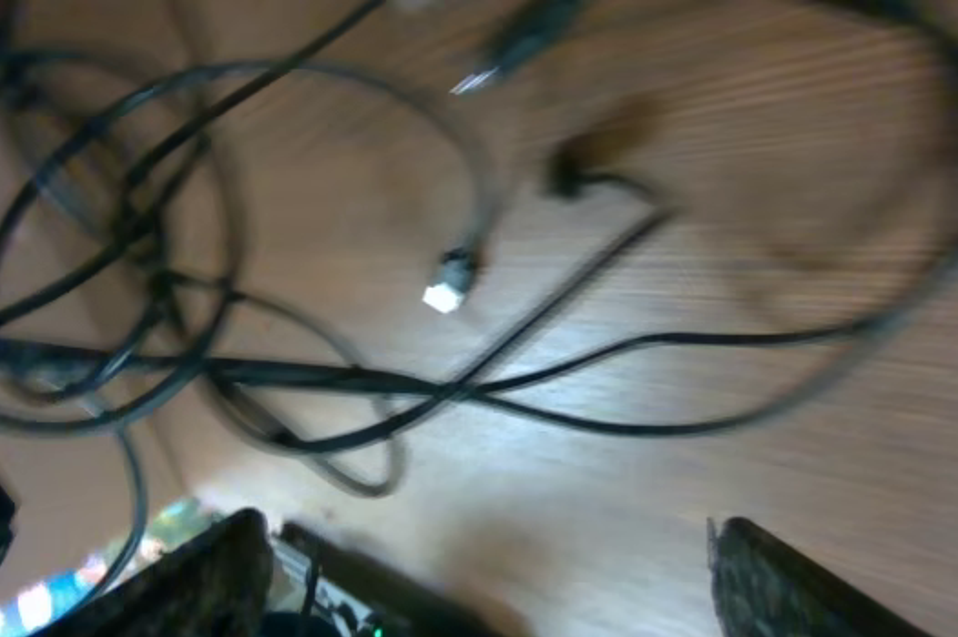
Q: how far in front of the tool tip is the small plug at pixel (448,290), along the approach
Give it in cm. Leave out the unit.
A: 17.0
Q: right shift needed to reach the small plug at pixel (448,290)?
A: nope
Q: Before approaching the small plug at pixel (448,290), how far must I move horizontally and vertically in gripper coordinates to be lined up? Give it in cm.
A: 2.2 left, then 2.2 down
